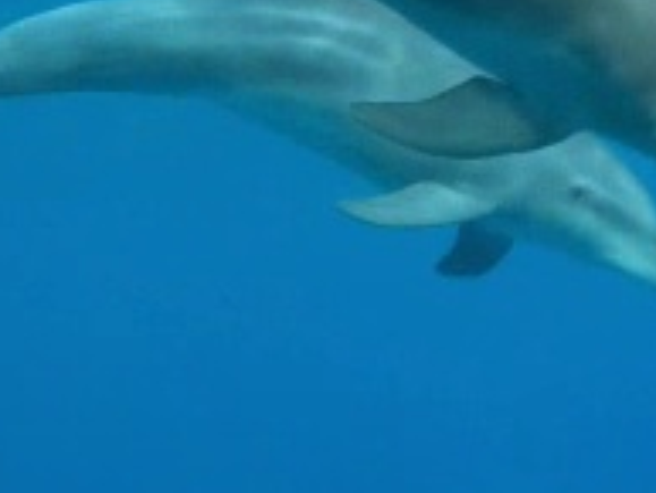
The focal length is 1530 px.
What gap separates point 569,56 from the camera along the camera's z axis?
476cm

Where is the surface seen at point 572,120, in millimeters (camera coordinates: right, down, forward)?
(818, -420, 5074)

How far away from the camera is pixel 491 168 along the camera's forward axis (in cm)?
807

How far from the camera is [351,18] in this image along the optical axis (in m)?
7.96

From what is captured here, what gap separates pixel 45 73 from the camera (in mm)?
8237

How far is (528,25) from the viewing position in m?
4.71

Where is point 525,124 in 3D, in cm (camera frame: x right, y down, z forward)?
(65, -40, 503)

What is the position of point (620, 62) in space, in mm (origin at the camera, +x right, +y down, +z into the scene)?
(913, -574, 4715)

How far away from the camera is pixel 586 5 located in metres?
4.65

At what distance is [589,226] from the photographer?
28.0 feet

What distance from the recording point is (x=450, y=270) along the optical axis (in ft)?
28.4

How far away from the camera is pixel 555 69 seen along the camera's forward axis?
4821 millimetres
